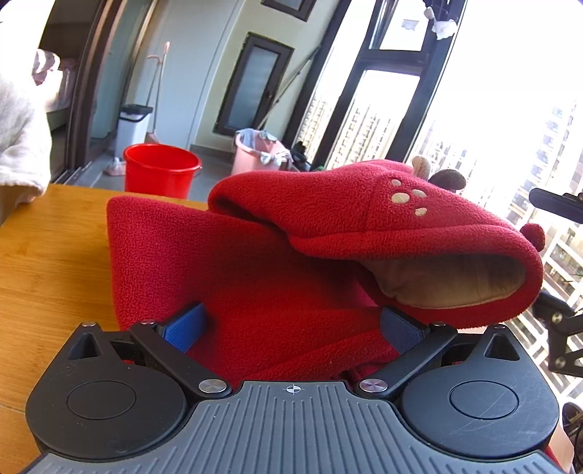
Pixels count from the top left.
Camera-to-red fleece hoodie seen at <255, 263> range? Use inches. Roughly is fine.
Approximately 6 in

How much further from the camera does the spot at pixel <365, 33> appear to be than the spot at pixel <463, 247>? Use inches. Roughly is fine.
Approximately 51 in

Depth check: which is nearer the camera, the spot at pixel <321, 338> or the spot at pixel <96, 143>?
The spot at pixel <321, 338>

Report the depth value at the spot at pixel <450, 113>. Use inches. Roughly is fine.
Approximately 40 in

